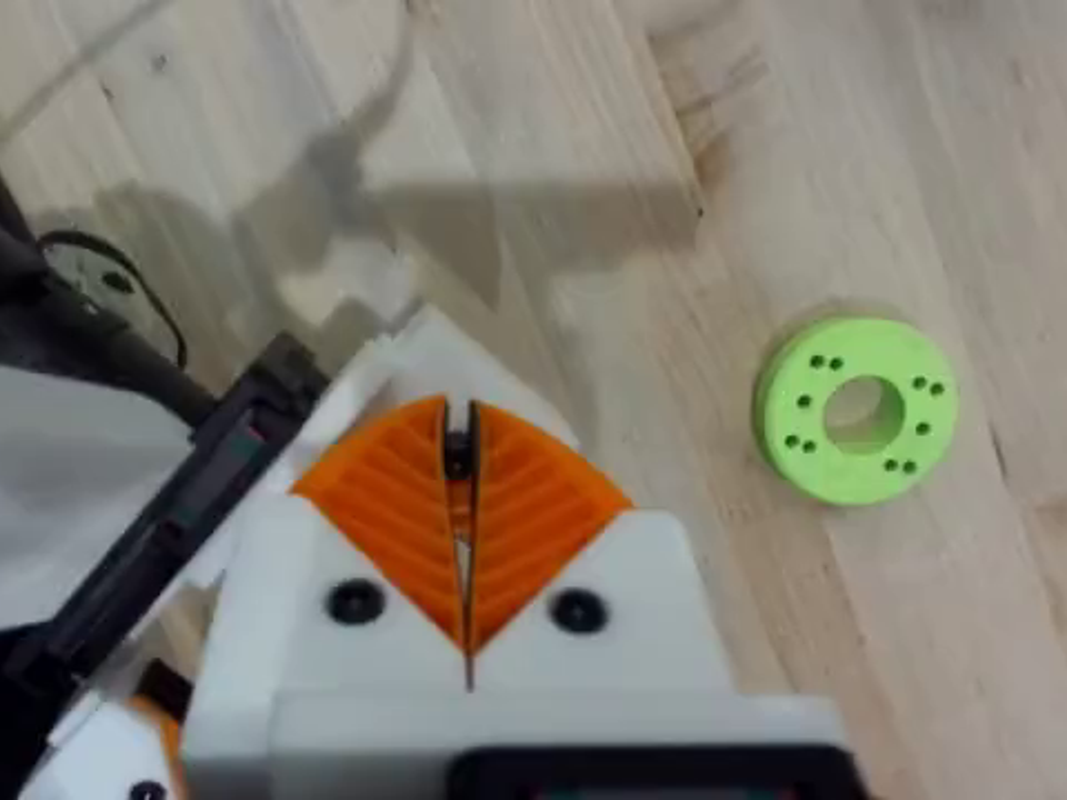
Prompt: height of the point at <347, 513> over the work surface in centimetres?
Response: 25.4 centimeters

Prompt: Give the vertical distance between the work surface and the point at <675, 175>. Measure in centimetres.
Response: 0.0 centimeters

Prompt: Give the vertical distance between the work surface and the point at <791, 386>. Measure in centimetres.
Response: 2.0 centimeters

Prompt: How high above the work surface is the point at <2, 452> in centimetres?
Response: 24.3 centimeters

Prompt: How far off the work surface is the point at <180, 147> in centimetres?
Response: 0.0 centimeters

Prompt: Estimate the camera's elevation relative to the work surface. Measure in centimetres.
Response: 38.0 centimeters

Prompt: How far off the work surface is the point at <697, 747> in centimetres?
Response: 31.0 centimeters

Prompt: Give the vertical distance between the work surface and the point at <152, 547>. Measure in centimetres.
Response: 19.8 centimeters

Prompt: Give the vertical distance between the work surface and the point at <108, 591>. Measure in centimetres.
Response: 19.7 centimeters

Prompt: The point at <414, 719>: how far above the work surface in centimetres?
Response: 30.5 centimeters

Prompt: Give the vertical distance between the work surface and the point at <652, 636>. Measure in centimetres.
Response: 29.1 centimeters

